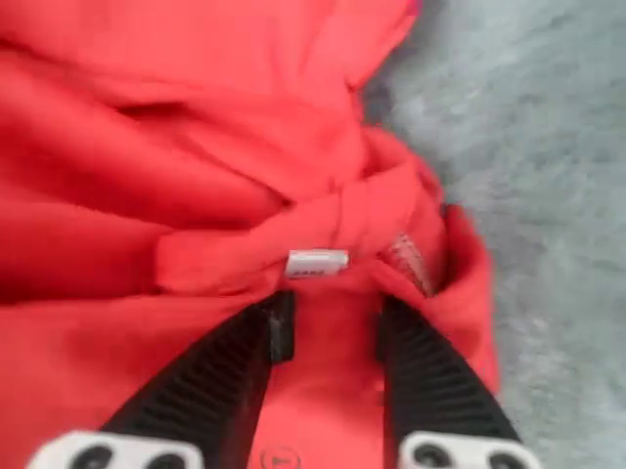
> Is the spot at (502, 337) farther from the camera than the spot at (456, 174)? True or false?
True.
> Report the depth value at the spot at (254, 282). Measure in millimetres.
124 millimeters.
> The spot at (502, 337) from the spot at (254, 282), distance? Measure in millimetres.
94 millimeters.
> Distance of the spot at (464, 39) from the lens? Measure in millimetres.
111 millimeters.
> What distance separates the spot at (487, 40) from the camera? Measure in millimetres.
111 millimeters.
> Say the depth of the spot at (533, 103). Measure in millimetres.
118 millimeters.
